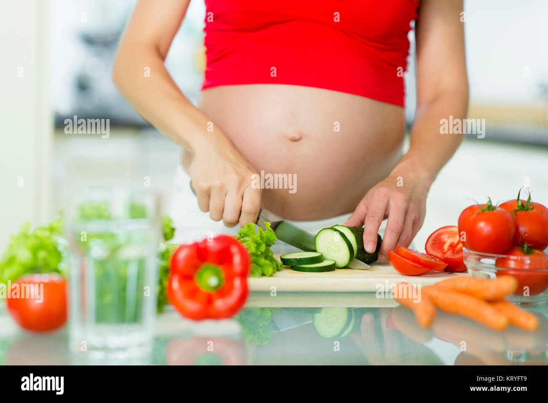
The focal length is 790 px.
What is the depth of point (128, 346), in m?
0.69
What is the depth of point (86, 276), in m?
0.69
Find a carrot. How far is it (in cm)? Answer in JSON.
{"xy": [466, 306], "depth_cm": 80.1}
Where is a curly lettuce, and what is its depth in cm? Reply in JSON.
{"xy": [259, 249], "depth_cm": 98.5}
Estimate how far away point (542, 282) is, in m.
0.87
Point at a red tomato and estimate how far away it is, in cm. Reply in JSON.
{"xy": [38, 302], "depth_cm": 72.5}
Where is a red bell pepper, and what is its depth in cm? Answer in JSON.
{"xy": [208, 278], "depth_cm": 76.1}
